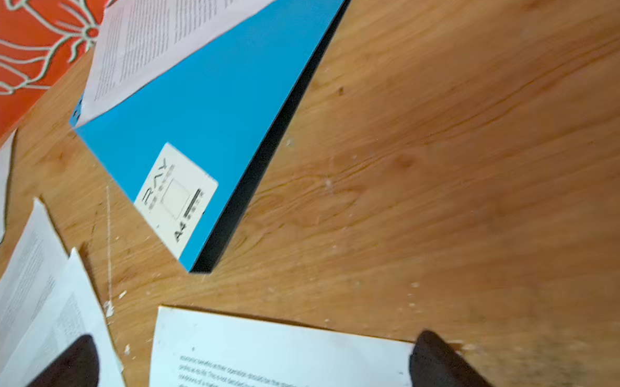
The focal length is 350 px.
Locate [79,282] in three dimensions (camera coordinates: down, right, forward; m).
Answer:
(0.083, -0.233, 0.335)

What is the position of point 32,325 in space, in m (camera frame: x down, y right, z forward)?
(0.137, -0.307, 0.364)

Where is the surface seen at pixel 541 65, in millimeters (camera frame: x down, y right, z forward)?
(-58, 107, 178)

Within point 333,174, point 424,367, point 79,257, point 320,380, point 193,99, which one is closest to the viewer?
point 424,367

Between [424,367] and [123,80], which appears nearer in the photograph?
[424,367]

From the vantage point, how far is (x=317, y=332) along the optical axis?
20.4cm

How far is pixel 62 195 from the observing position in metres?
0.404

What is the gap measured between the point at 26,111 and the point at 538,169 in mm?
719

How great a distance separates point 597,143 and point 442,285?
8.4cm

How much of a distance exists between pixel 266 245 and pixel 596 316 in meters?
0.156

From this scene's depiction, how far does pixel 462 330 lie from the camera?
173mm

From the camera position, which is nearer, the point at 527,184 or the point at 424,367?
the point at 424,367

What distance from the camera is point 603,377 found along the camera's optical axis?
151 millimetres

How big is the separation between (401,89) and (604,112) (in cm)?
8.6

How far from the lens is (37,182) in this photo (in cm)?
45.1

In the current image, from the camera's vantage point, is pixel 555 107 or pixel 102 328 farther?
pixel 102 328

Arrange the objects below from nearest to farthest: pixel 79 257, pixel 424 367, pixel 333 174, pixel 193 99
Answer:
pixel 424 367 → pixel 333 174 → pixel 193 99 → pixel 79 257

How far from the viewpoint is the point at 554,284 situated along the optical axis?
0.531ft

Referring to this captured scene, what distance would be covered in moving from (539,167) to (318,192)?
0.109m

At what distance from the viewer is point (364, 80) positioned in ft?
0.729

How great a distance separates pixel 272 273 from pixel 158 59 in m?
0.239

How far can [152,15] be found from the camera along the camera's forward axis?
363 mm

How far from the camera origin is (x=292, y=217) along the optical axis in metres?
0.228
